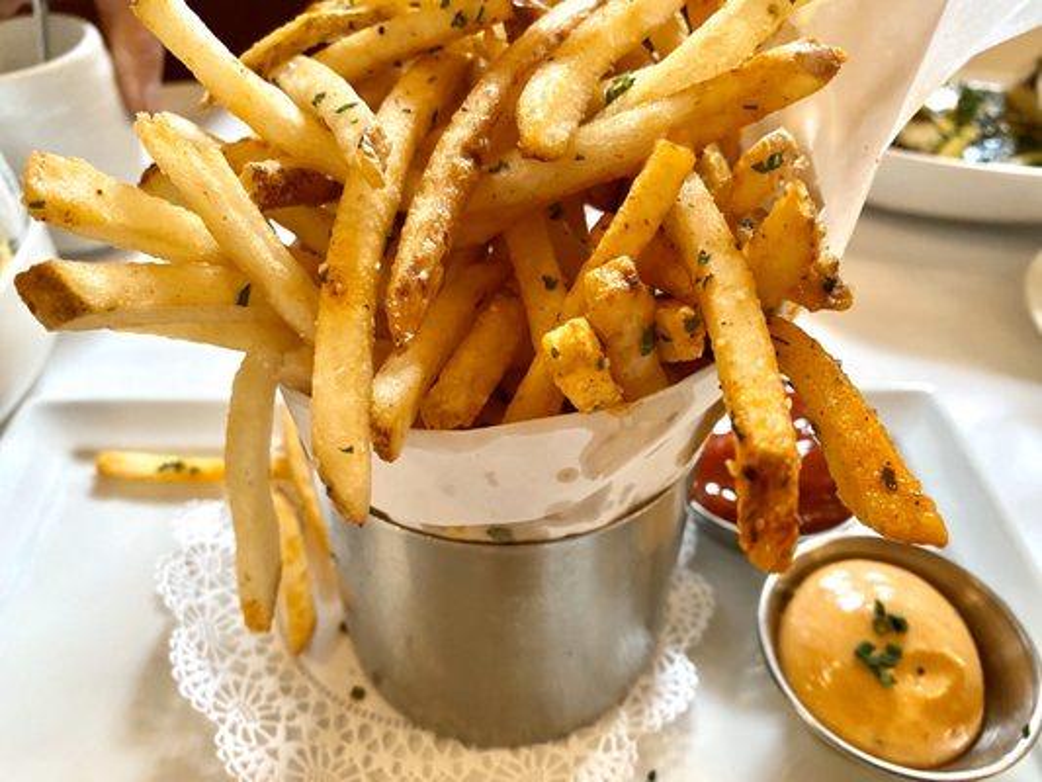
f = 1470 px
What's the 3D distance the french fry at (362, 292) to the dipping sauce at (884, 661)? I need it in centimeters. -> I get 16.2 cm.
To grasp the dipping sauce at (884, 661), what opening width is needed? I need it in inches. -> Just about 1.7 in.
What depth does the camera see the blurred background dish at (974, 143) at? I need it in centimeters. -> The blurred background dish at (974, 143) sits about 58.9 cm away.
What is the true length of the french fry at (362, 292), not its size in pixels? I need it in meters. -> It comes to about 0.089 m.
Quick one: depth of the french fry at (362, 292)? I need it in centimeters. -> Somewhere near 29.1 cm.
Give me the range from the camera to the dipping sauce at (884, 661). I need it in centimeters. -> About 35.8 cm.
